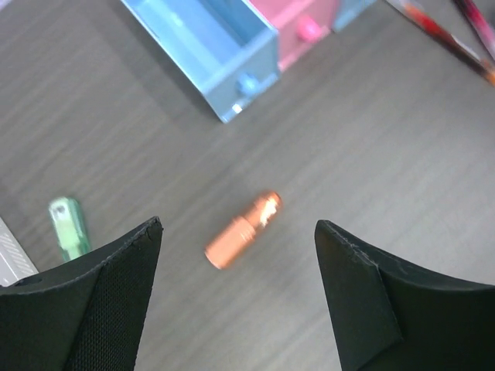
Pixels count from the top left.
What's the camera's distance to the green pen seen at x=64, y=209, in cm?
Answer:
28.8 centimeters
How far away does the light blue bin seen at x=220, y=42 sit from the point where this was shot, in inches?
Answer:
12.1 inches
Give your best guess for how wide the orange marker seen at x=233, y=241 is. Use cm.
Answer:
2.7 centimeters
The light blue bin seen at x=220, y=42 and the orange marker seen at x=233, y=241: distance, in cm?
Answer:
20.0 centimeters
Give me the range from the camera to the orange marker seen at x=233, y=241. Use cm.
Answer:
27.2 centimeters
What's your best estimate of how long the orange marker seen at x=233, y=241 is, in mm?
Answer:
86 millimeters
